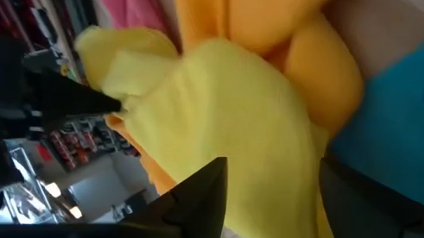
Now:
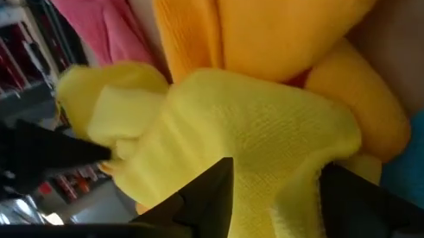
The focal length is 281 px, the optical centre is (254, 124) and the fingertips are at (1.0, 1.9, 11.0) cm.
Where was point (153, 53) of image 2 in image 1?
[164, 21]
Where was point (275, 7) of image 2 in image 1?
out of view
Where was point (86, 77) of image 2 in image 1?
[104, 37]
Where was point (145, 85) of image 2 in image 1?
[155, 50]
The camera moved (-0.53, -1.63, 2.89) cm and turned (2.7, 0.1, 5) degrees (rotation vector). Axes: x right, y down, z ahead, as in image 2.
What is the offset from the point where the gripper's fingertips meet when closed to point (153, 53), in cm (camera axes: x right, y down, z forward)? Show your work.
Same point in image 1: (164, 21)
Lens distortion: small
With the camera's turn undone = (164, 21) rotated by (-2.7, -0.1, -5) degrees = (157, 44)
Disparity in y = 44 − 53 = -9 px, too small to triangulate
Depth by eye ≈ 25.0 cm
Right of the camera = (x − centre x) × depth / focal length = (153 − 254) × 25.0 / 281 = -9.0 cm
Down from the camera = (y − centre y) × depth / focal length = (53 − 124) × 25.0 / 281 = -6.3 cm
From the fingertips = (right, down, depth) − fingertips = (-9.0, -6.3, 25.0) − (1.0, 1.9, 11.0) = (-10.0, -8.2, 14.0) cm
Between the fingers? no
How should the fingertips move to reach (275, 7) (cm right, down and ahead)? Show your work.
Same point in image 1: out of view, so can't triangulate
Depth by eye ≈ 10.8 cm
Right of the camera = (x − centre x) × depth / focal length = (275 − 254) × 10.8 / 281 = 0.8 cm
Down from the camera = (y − centre y) × depth / focal length = (7 − 124) × 10.8 / 281 = -4.5 cm
From the fingertips = (right, down, depth) − fingertips = (0.8, -4.5, 10.8) − (1.0, 1.9, 11.0) = (-0.2, -6.4, -0.2) cm
Between the fingers? no
